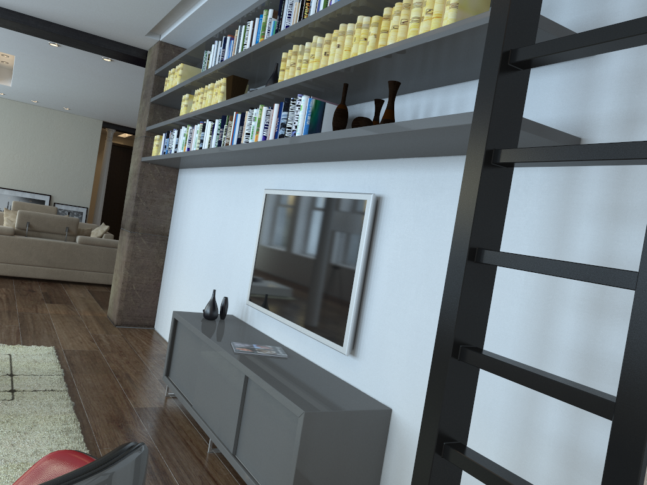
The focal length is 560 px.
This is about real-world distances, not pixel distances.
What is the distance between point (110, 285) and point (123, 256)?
281 centimetres

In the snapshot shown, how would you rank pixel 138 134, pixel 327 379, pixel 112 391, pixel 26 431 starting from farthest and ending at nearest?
pixel 138 134
pixel 112 391
pixel 26 431
pixel 327 379

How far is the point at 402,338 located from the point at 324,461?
2.04 ft

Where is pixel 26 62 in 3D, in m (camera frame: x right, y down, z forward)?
(-4.19, -2.53, 7.89)

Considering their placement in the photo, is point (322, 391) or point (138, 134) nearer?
point (322, 391)

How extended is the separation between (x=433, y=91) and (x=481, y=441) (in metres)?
1.50

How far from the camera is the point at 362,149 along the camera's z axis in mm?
2601

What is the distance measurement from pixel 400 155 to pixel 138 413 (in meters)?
2.36

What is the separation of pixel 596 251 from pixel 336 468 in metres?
1.38

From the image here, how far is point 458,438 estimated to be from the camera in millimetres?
1549

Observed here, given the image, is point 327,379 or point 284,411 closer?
point 284,411

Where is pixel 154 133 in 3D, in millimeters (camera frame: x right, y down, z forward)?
(-1758, -1133, 5827)

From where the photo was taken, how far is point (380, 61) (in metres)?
2.28

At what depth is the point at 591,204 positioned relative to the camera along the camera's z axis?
1796 mm

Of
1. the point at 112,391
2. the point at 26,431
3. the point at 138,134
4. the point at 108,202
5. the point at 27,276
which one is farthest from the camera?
the point at 108,202

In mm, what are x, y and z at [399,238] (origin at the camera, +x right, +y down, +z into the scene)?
(355, -19, 2615)

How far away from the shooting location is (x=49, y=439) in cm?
296

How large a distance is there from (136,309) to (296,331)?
3.15 m

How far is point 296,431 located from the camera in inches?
93.9

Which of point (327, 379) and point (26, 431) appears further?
point (26, 431)

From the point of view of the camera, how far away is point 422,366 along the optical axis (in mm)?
2372

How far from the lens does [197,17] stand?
16.1ft

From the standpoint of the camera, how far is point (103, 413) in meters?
3.48
